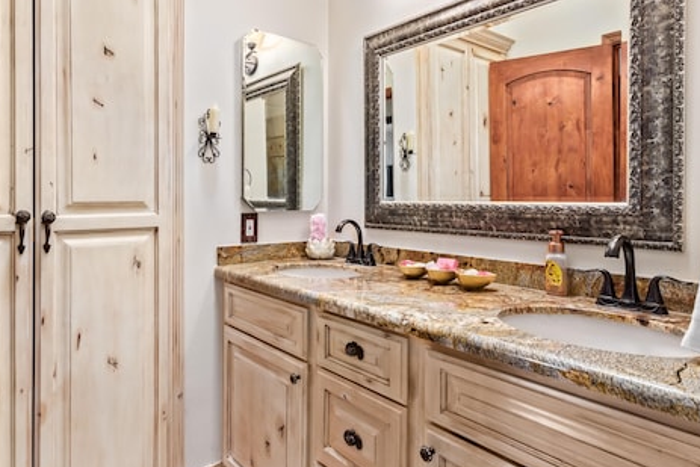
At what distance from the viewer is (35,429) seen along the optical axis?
1359mm

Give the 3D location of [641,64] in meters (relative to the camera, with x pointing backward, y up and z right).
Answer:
(-1.13, 0.44, 0.75)

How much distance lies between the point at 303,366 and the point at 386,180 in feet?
2.76

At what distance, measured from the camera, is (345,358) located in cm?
123

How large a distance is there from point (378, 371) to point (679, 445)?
23.9 inches

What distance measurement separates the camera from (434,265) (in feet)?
4.99

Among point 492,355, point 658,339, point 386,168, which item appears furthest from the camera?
point 386,168

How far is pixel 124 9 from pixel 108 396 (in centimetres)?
133

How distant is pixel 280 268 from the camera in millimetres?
1774

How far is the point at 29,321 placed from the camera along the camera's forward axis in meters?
1.33

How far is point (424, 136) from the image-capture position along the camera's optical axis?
5.58 ft

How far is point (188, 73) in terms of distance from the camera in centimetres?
162

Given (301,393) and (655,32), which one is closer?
(655,32)

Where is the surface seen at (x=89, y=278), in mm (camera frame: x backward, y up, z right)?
(-1439, -149, -873)

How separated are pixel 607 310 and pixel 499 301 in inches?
9.8

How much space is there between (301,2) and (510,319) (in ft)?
5.39

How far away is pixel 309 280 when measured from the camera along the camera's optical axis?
1.50 m

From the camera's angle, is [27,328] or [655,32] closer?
[655,32]

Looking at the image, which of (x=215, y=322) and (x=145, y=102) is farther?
(x=215, y=322)

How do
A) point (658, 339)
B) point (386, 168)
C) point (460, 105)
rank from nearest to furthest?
point (658, 339) → point (460, 105) → point (386, 168)

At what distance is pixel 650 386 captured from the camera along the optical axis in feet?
2.26

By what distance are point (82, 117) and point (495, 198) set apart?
4.58ft

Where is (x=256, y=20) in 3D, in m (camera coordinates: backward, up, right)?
(-1.80, 0.92, -0.40)
